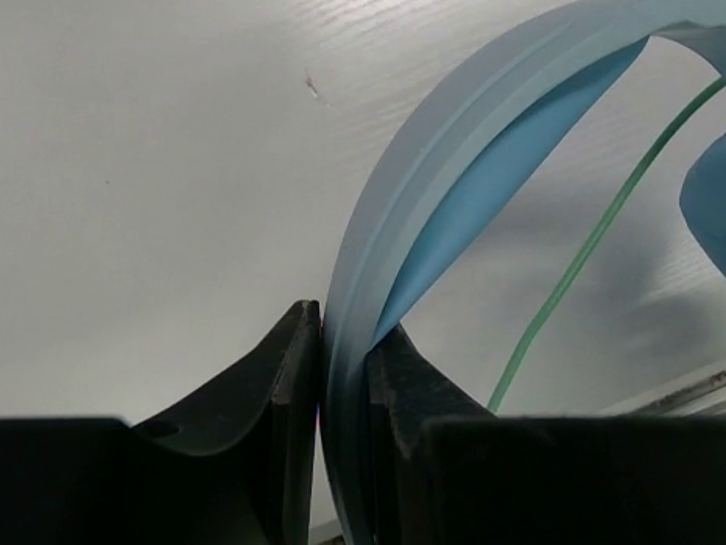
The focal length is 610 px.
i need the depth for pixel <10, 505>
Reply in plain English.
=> By my estimate, pixel <10, 505> is 3.2 centimeters from the camera.
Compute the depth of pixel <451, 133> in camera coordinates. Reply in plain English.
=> Measured from the camera, pixel <451, 133> is 10.9 centimeters away.
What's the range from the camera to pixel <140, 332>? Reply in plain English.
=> Looking through the camera, pixel <140, 332> is about 27.0 centimeters away.
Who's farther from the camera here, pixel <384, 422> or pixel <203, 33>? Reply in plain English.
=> For pixel <384, 422> versus pixel <203, 33>, the deeper object is pixel <203, 33>.
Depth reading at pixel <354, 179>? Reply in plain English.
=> Relative to the camera, pixel <354, 179> sits at a depth of 26.3 centimeters.
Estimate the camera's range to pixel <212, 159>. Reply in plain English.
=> In camera coordinates, pixel <212, 159> has a depth of 26.0 centimeters.
